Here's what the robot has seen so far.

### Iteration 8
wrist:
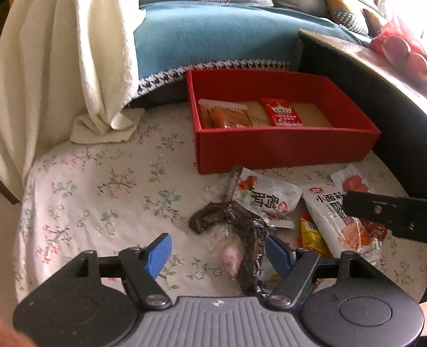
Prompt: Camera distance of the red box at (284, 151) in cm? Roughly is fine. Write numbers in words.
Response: Twenty-six centimetres.

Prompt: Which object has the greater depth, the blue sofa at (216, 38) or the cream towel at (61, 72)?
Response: The blue sofa.

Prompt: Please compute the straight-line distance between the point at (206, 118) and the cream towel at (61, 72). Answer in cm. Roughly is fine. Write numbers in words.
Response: Twenty-five centimetres.


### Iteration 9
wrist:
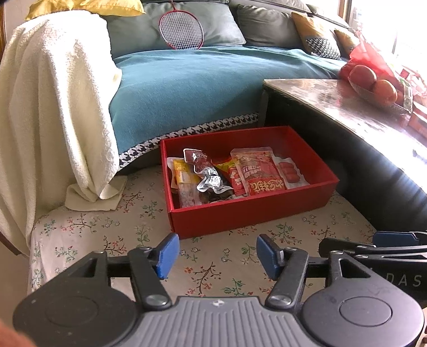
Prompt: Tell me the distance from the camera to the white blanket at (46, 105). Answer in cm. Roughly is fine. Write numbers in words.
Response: Twenty-three centimetres.

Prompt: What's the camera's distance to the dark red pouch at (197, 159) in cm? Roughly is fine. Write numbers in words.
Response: Thirty-six centimetres.

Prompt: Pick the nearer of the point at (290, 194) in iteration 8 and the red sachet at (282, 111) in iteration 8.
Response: The point at (290, 194) in iteration 8.

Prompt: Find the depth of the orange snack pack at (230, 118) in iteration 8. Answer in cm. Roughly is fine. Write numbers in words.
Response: Thirty centimetres.

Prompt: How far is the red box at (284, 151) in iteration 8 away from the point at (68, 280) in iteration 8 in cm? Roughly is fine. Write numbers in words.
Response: Twenty-six centimetres.

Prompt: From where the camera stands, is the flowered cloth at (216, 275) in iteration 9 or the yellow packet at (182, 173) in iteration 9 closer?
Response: The flowered cloth.

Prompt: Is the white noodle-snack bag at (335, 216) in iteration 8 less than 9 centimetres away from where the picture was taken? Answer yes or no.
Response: No.

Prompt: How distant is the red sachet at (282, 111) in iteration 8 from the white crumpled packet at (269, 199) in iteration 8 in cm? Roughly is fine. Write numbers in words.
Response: Twenty centimetres.

